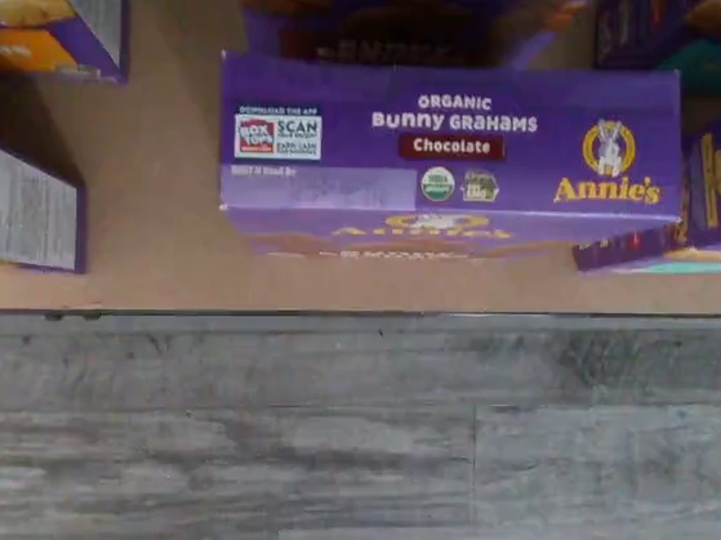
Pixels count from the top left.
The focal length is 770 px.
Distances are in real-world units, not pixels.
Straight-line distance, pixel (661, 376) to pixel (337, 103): 37cm.
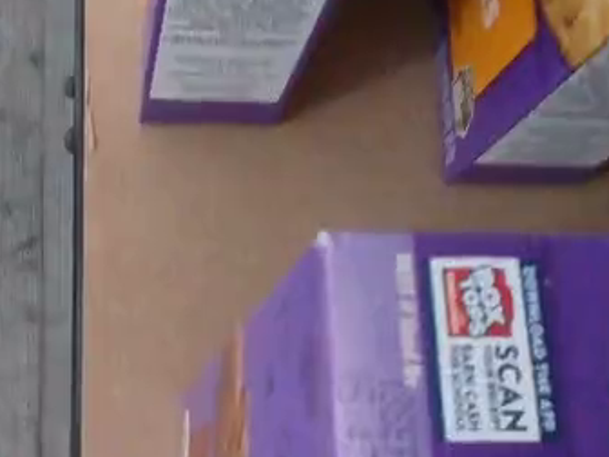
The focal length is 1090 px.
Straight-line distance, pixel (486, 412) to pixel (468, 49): 22cm.
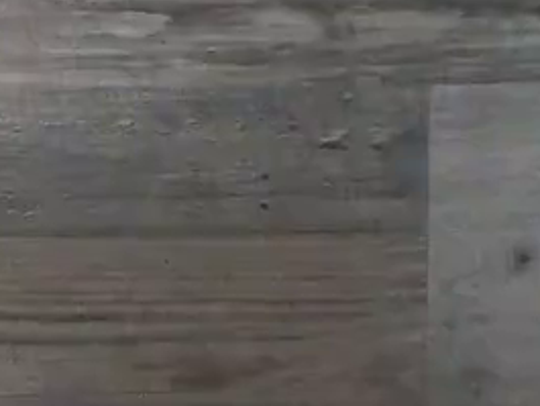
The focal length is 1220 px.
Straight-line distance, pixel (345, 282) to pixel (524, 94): 14cm.
